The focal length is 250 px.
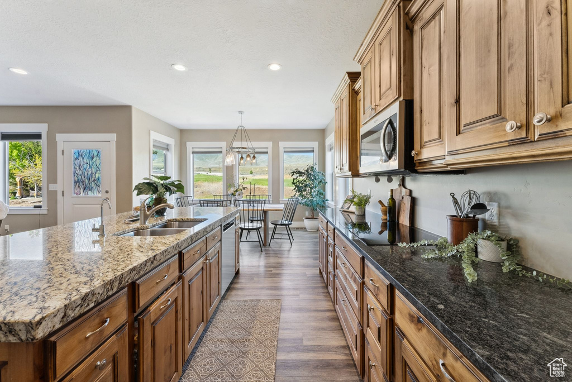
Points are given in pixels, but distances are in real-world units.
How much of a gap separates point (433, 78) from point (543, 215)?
0.78 metres

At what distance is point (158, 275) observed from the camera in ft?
4.12

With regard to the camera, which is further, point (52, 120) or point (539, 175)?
point (52, 120)

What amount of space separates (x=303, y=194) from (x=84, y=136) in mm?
4415

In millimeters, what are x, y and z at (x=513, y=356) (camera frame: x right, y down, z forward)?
(496, 362, 550)

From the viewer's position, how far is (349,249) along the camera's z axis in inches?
69.1

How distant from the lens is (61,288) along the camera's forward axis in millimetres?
808

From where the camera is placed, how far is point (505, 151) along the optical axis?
85 centimetres

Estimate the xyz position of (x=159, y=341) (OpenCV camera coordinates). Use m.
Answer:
(-0.62, 0.74, 1.23)

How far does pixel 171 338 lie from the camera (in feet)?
4.51

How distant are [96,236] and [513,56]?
7.27 feet

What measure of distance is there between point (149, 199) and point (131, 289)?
69.9 inches

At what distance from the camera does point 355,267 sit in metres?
1.60

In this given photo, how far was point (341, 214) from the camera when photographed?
3092 millimetres

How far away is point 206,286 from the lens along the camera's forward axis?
199 centimetres

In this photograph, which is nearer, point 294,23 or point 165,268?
point 165,268

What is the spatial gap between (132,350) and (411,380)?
1.10 m

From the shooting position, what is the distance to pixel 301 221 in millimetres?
6590

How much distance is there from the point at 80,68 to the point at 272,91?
2.46 metres

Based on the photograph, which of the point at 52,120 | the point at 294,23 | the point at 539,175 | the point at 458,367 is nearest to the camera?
the point at 458,367

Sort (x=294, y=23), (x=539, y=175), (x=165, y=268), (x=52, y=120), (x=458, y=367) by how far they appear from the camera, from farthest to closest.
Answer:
1. (x=52, y=120)
2. (x=294, y=23)
3. (x=165, y=268)
4. (x=539, y=175)
5. (x=458, y=367)

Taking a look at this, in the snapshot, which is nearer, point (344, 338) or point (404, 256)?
point (404, 256)

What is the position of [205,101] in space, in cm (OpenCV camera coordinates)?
(-139, -155, 438)
